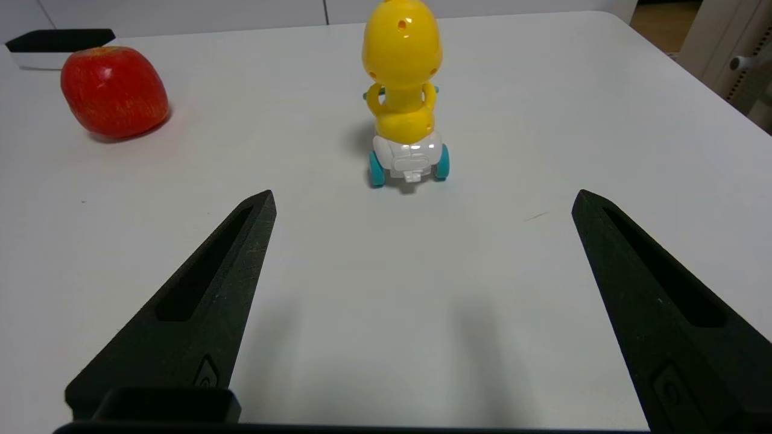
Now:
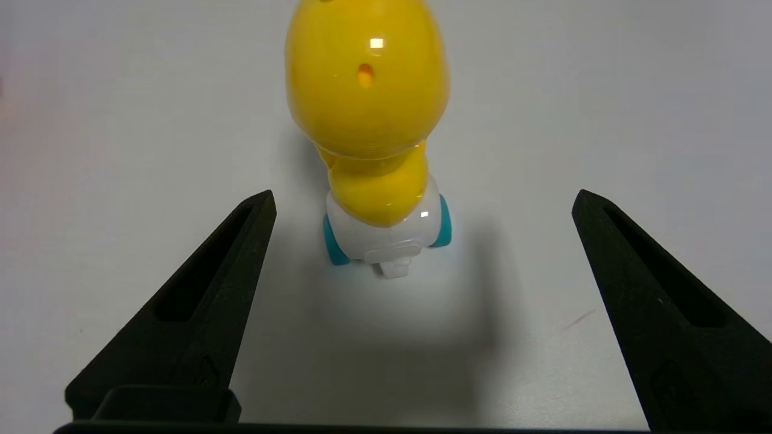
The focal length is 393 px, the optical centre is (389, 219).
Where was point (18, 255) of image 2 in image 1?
[172, 181]
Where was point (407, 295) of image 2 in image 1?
[420, 203]
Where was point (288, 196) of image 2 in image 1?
[346, 158]
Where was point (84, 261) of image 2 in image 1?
[212, 184]
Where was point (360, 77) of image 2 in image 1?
[399, 29]
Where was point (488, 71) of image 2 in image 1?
[480, 106]
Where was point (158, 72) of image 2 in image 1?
[269, 105]
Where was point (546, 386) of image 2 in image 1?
[512, 247]
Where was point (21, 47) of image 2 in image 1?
[189, 95]
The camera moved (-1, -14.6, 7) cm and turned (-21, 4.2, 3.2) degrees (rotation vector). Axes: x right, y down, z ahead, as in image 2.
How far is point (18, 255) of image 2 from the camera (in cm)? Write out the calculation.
Match in image 1: (172, 181)
Lens distortion: small
Corrected for the turn = (172, 181) rotated by (21, -4.2, -3.2) degrees = (99, 33)
Shift in y = 33 - 255 = -222 px
Pixels from centre = 33 - 219 = -186 px
Depth = (focal length * move down - pixels from centre * move ahead) / shift = (393 * (-14.6) - (-186) * 7) / (-222) = (-5737.8 - (-1302)) / (-222) = -4435.8 / (-222) = 20.0 cm
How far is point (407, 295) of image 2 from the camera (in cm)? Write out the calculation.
Match in image 1: (420, 203)
Lens distortion: small
Corrected for the turn = (420, 203) rotated by (21, -4.2, -3.2) degrees = (387, 49)
Shift in y = 49 - 295 = -246 px
Pixels from centre = 49 - 219 = -170 px
Depth = (focal length * move down - pixels from centre * move ahead) / shift = (393 * (-14.6) - (-170) * 7) / (-246) = (-5737.8 - (-1190)) / (-246) = -4547.8 / (-246) = 18.5 cm
